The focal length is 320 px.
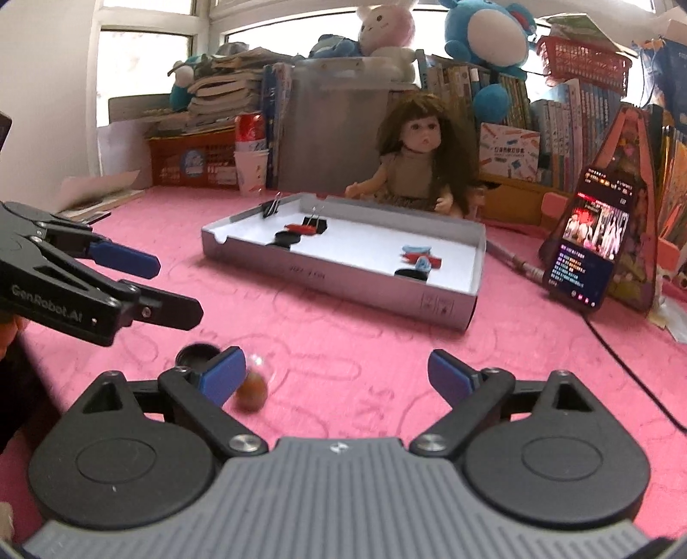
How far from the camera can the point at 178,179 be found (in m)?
0.793

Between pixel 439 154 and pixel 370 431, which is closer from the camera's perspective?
pixel 370 431

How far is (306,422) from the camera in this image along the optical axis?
0.559 ft

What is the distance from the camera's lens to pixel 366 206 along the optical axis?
48.9cm

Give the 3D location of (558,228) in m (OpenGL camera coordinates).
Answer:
(0.290, 0.060, -0.350)

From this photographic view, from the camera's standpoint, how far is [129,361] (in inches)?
7.74

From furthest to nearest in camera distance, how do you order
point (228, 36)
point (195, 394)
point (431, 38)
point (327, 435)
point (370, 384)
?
point (228, 36), point (431, 38), point (370, 384), point (327, 435), point (195, 394)

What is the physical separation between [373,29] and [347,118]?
252mm

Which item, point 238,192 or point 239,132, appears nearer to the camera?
point 239,132

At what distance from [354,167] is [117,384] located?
2.025 feet

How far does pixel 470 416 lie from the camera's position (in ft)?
0.213

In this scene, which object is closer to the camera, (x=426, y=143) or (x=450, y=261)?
(x=450, y=261)

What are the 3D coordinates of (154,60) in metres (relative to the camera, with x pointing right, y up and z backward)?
(-0.581, 0.668, -0.713)

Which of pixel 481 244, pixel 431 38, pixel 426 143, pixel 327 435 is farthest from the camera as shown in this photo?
pixel 431 38

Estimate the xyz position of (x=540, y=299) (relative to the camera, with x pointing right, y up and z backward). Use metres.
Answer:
(0.222, -0.028, -0.304)

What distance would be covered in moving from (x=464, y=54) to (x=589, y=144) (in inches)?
12.05

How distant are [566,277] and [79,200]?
913 mm

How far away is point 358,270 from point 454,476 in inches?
9.05

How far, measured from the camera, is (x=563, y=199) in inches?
14.52

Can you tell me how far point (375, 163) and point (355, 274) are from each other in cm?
40.3

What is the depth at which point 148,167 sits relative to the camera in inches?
31.41

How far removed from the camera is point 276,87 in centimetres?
61.4

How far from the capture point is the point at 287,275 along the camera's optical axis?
31.0 cm
